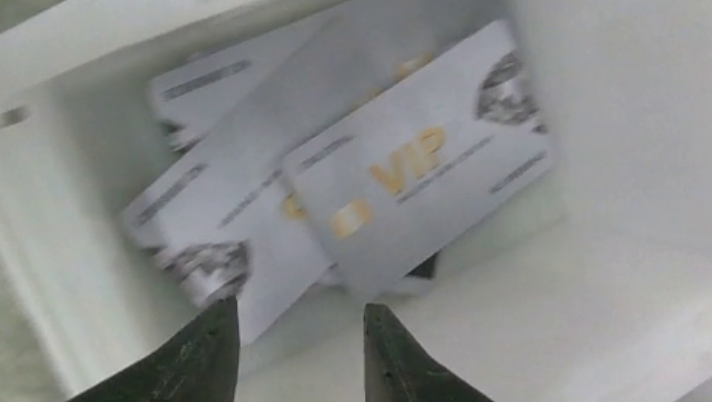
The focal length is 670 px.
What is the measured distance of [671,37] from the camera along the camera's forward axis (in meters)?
0.176

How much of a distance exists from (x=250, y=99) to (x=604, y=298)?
11.3 cm

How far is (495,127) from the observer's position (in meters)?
0.223

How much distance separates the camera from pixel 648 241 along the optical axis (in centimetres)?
21.0

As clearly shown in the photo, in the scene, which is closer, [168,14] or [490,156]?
[168,14]

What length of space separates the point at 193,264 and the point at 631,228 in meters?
0.136

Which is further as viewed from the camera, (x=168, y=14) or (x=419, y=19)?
(x=419, y=19)

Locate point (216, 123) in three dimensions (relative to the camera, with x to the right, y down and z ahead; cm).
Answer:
(-3.9, -2.1, 18.4)

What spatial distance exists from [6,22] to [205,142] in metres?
0.059

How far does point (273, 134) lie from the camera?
0.625ft

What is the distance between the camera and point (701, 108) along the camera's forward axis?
17.6 cm

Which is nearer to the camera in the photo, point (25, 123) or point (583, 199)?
point (25, 123)

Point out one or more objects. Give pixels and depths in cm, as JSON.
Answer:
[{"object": "box", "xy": [644, 299], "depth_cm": 18.0}]

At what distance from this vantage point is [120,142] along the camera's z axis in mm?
179

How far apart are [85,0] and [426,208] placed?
129mm

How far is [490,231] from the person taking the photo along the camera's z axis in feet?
0.760

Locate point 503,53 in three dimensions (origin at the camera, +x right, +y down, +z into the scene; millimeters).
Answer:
(47, -48, 221)

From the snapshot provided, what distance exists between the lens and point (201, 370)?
10.0 cm
